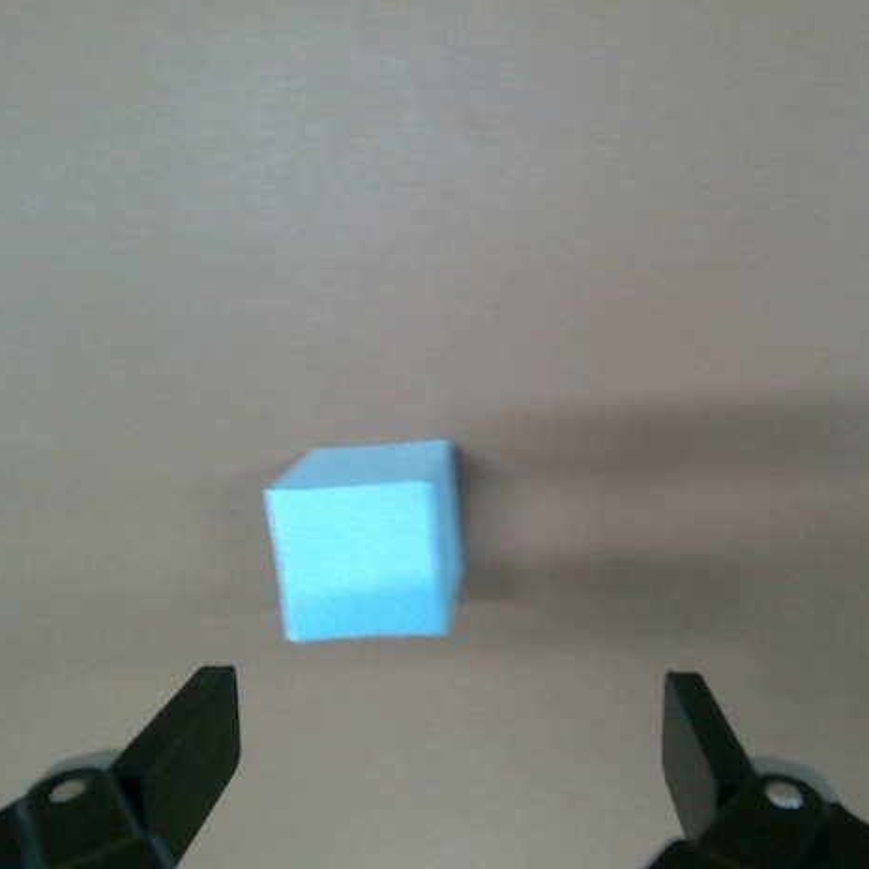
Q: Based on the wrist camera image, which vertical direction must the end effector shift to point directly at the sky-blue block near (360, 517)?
Up.
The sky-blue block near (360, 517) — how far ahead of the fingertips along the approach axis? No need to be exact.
4 inches.
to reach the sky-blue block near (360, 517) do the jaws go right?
No.
